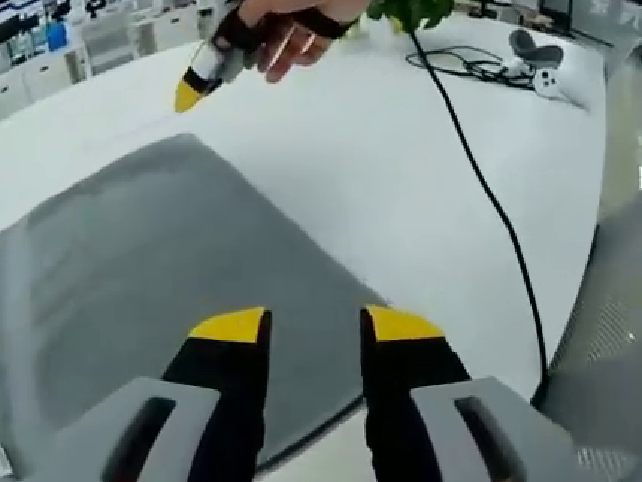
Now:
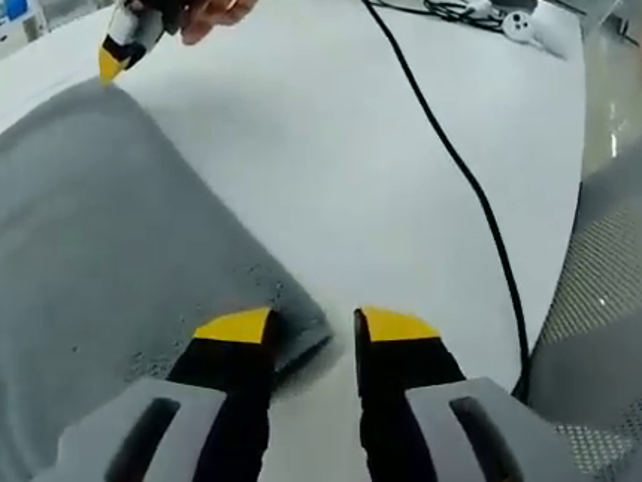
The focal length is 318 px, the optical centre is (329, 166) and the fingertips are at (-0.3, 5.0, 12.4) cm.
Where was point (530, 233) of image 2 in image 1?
[551, 272]
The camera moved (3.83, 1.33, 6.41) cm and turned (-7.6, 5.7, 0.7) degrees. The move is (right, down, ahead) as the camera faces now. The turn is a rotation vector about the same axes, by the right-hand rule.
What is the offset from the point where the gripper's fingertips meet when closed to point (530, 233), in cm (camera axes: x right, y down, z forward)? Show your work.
In image 1: (551, 272)
Lens distortion: too large to triangulate
Depth ≈ 17.1 cm
Right of the camera ≈ 12.9 cm
Down from the camera ≈ 4.3 cm
Offset = (right, down, depth) - fingertips = (12.9, 4.3, 17.1) - (-0.3, 5.0, 12.4) = (13.2, -0.7, 4.7) cm
Between the fingers? no
